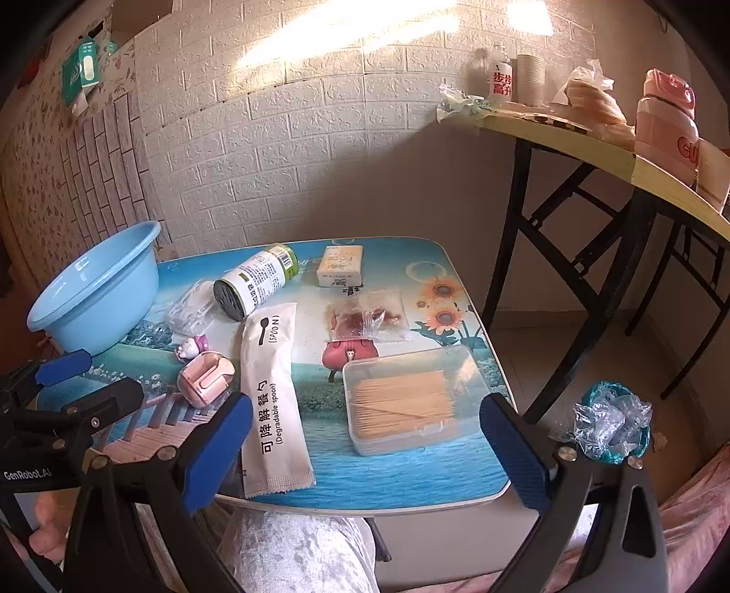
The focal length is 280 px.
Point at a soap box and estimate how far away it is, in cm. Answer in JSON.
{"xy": [341, 266], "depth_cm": 30.5}
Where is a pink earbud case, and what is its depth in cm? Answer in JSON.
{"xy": [205, 376], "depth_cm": 18.2}
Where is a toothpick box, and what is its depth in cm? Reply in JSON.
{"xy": [410, 402], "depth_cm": 18.0}
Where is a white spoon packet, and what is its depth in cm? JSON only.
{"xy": [273, 388], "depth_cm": 18.1}
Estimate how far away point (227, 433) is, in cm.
8.5
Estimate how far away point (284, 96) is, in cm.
52.1
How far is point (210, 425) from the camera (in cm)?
8.1
